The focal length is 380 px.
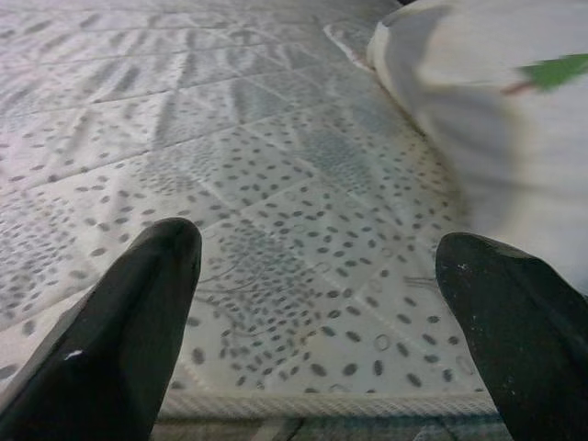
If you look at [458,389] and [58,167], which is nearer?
[458,389]

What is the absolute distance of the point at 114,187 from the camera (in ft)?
0.890

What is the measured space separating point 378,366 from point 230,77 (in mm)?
400

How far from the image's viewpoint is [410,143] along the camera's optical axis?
441 mm

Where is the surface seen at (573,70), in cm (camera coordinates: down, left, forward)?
(-11.4, -20.7, 28.1)

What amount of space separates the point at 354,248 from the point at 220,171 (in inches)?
5.04

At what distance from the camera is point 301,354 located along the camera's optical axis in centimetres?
19.9

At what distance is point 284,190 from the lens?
1.014 feet

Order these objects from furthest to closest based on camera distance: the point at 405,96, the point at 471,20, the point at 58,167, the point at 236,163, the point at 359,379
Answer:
the point at 405,96
the point at 471,20
the point at 236,163
the point at 58,167
the point at 359,379

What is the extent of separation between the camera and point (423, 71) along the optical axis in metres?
0.444

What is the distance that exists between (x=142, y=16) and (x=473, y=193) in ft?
1.907

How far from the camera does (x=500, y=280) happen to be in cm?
7.4

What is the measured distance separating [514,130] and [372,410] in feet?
0.778

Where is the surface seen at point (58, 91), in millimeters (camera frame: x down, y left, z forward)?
(-127, 236, 364)

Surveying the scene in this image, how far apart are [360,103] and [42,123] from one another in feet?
1.192

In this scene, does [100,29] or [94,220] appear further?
[100,29]

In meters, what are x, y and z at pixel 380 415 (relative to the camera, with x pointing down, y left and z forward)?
(0.097, -0.041, 0.185)

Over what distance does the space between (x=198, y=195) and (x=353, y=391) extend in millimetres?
175

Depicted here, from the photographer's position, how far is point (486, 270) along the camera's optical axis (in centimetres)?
8.0

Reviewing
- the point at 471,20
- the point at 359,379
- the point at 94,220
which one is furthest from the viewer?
the point at 471,20

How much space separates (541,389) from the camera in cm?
6.4

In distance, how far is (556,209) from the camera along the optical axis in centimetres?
24.1

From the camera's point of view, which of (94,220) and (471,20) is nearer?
(94,220)
